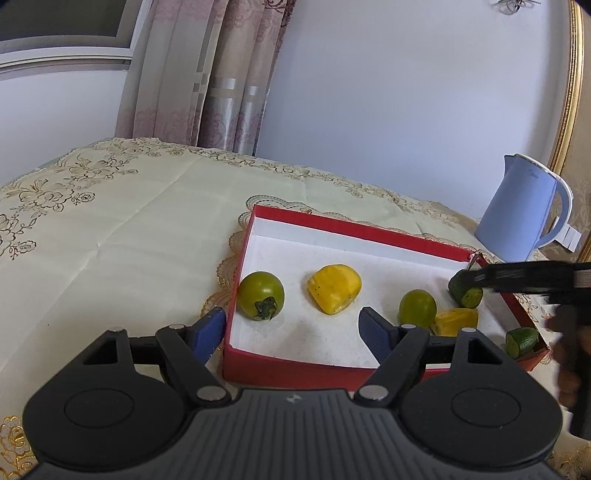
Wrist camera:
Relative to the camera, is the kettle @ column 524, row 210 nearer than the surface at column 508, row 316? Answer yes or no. no
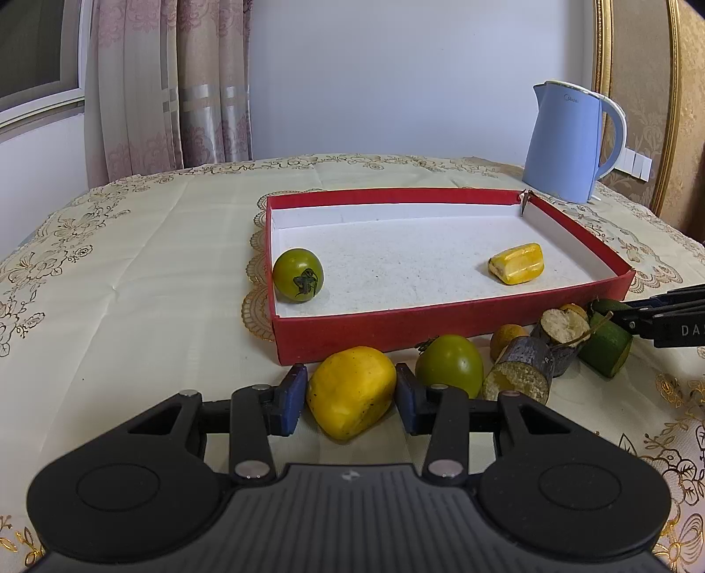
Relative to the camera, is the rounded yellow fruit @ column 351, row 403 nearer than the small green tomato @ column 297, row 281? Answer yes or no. yes
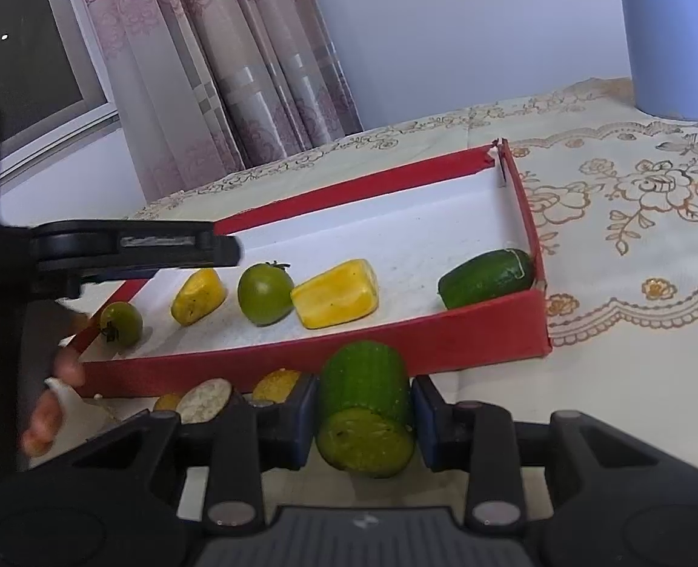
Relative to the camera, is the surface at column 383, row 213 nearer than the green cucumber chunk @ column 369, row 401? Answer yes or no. no
